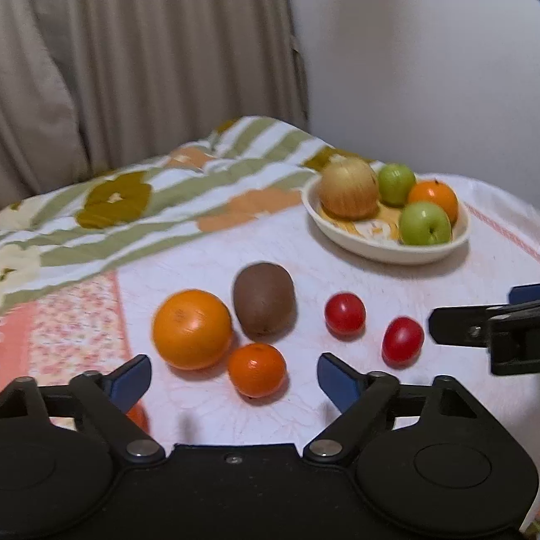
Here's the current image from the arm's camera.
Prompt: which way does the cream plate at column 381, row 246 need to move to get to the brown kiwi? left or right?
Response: Left

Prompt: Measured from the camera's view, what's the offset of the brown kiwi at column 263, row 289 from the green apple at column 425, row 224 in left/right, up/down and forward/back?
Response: 15.4 centimetres to the left, 6.0 centimetres down, 1.2 centimetres back

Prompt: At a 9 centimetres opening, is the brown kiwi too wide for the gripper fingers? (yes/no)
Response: No

